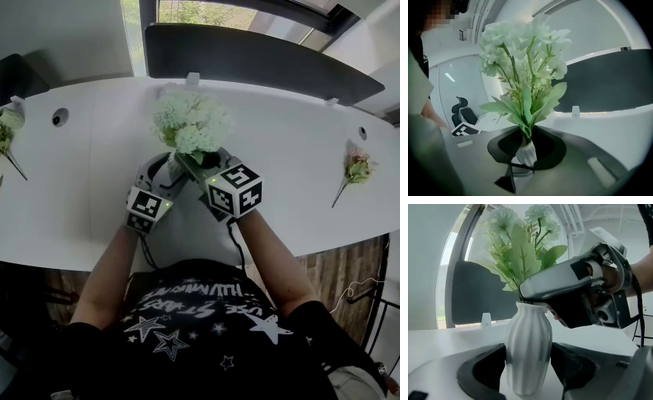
<question>Looking at this photo, is the spot at 462,344 or the spot at 561,268 farther from where the picture was taken?
a) the spot at 462,344
b) the spot at 561,268</question>
<answer>a) the spot at 462,344</answer>
<question>What depth does the camera see the vase near 528,345 at?
a) 1.4cm
b) 3.0cm
c) 6.6cm</question>
<answer>c) 6.6cm</answer>
<question>What's the camera's distance to the spot at 532,338?
a) 3.9cm
b) 6.8cm</question>
<answer>b) 6.8cm</answer>
<question>What's the camera's distance to the spot at 535,308?
a) 7.5cm
b) 3.5cm
c) 1.6cm</question>
<answer>a) 7.5cm</answer>
<question>How far is the spot at 549,338 from me, looking through this camera?
a) 7.5cm
b) 10.9cm</question>
<answer>a) 7.5cm</answer>
<question>How far from the camera would you say the spot at 463,247 is?
a) 25.7cm
b) 38.7cm</question>
<answer>b) 38.7cm</answer>
